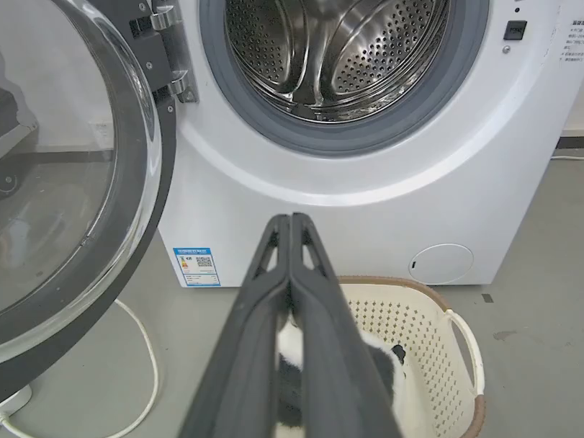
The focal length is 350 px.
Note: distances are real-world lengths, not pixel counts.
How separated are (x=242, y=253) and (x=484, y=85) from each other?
1.497 ft

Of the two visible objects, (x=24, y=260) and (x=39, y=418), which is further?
(x=39, y=418)

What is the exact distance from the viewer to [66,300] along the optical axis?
297 mm

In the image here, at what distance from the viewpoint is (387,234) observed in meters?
0.591

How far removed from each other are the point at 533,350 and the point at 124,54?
73.5 cm

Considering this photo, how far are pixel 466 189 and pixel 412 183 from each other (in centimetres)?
8.2

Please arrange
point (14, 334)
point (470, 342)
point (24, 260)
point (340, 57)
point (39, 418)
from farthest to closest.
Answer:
point (340, 57), point (39, 418), point (470, 342), point (24, 260), point (14, 334)

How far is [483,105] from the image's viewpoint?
0.455 metres

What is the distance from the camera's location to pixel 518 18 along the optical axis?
1.262 ft

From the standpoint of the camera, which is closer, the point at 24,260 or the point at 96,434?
the point at 24,260

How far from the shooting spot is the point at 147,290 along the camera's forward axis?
0.755m

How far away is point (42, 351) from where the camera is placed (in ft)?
1.153

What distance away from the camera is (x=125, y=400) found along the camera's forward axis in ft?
1.917

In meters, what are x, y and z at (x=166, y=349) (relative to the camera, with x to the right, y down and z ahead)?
(-0.228, 0.238, 0.649)

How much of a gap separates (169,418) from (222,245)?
282 mm

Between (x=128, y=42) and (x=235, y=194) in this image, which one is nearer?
(x=128, y=42)

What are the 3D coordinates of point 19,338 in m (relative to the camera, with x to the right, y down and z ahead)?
(-0.201, 0.088, 0.260)

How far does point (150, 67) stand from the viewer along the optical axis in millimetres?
380

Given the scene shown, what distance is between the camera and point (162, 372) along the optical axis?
61.8 cm

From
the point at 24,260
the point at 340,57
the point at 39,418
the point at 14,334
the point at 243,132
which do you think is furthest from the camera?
the point at 340,57

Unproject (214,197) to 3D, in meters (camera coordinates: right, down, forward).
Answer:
(-0.122, -0.034, 0.555)

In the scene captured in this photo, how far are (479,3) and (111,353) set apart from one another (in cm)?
78.3

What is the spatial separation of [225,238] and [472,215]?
0.410 metres
